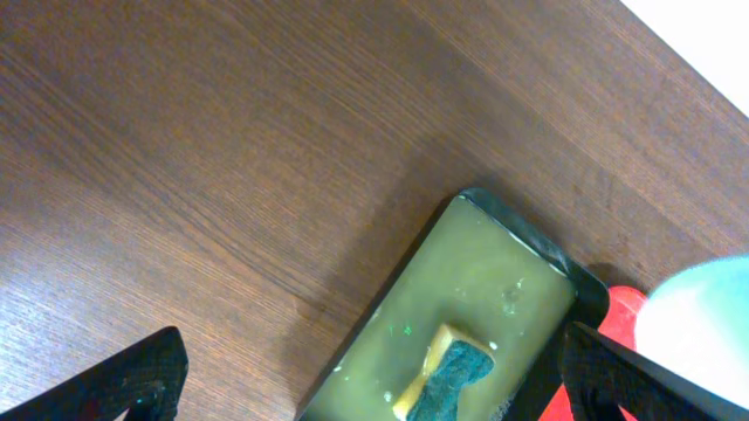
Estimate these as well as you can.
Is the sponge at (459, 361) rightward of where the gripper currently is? Yes
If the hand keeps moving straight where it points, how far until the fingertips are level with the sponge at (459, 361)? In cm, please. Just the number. 17
